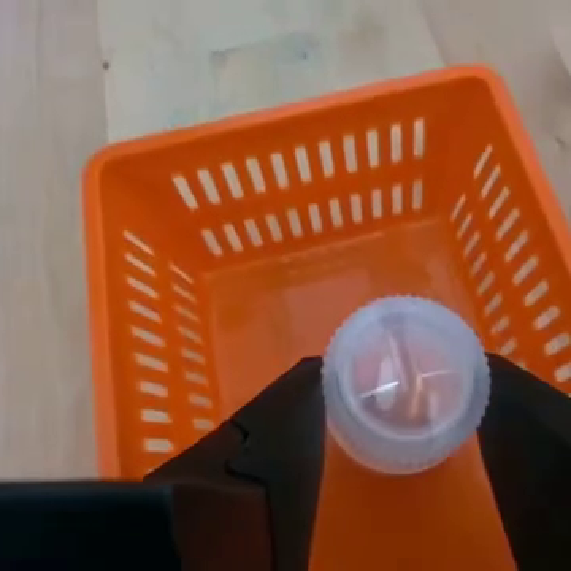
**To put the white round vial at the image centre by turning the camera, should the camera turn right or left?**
right

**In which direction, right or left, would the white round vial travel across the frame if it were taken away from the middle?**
right

